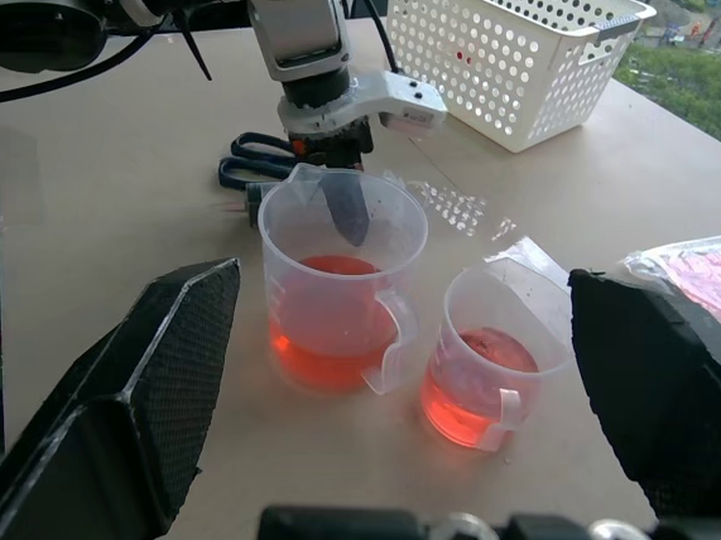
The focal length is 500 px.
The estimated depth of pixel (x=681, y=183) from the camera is 480 mm.
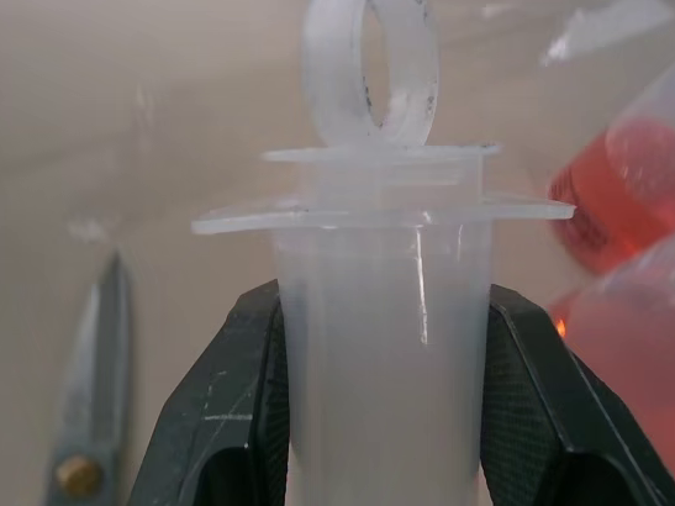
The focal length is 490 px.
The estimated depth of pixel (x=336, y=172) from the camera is 74 mm.
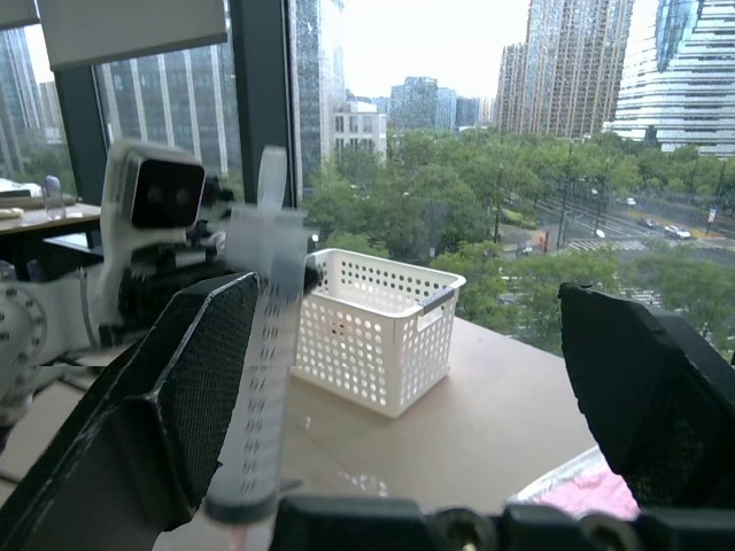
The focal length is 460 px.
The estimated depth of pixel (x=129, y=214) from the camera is 234 mm.
